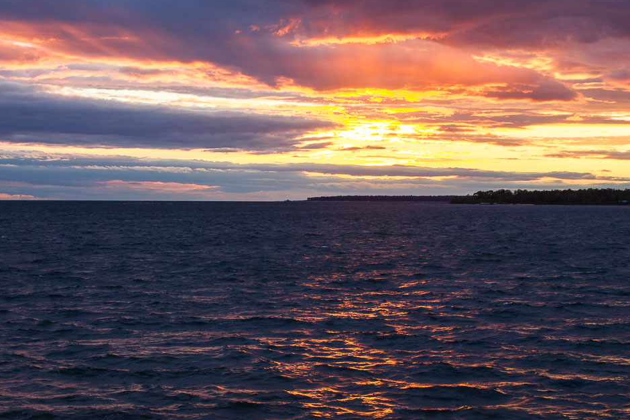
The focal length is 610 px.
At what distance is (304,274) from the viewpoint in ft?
142

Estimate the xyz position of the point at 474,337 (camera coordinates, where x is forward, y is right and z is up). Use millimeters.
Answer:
(22825, 6112, -4905)

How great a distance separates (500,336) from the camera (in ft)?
75.4

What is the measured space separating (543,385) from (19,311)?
24.4 m

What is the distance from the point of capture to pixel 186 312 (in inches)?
1150

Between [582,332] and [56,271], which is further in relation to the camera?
[56,271]

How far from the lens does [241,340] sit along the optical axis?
23.0 meters

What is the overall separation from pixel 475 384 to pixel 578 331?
8755mm

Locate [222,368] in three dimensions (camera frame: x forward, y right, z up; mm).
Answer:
(19234, -2872, -4964)

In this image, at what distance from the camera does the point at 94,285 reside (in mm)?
38778

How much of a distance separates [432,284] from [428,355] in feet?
58.1

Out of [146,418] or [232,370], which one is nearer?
[146,418]

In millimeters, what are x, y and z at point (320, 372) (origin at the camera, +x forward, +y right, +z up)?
(18765, 181, -5014)

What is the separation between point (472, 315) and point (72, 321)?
17722 mm

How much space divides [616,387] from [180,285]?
2764 cm

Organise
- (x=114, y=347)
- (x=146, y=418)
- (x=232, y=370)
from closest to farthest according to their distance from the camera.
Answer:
(x=146, y=418) < (x=232, y=370) < (x=114, y=347)

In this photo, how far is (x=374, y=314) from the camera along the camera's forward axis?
28.3 m

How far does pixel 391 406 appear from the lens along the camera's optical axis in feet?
51.0

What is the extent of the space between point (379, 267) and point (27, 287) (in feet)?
79.1

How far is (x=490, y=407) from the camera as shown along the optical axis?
15.2 m

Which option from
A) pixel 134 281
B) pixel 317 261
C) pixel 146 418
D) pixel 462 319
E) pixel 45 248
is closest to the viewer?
pixel 146 418

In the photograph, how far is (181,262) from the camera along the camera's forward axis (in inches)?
2074

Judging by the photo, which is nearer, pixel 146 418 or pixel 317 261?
pixel 146 418
